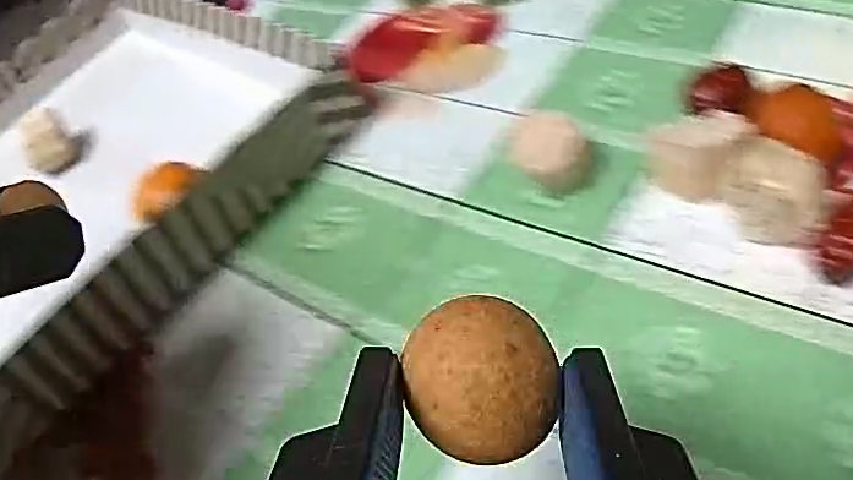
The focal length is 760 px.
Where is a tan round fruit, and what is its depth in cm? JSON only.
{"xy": [481, 397], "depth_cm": 11.1}
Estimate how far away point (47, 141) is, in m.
0.33
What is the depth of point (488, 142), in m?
0.28
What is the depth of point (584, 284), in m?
0.23
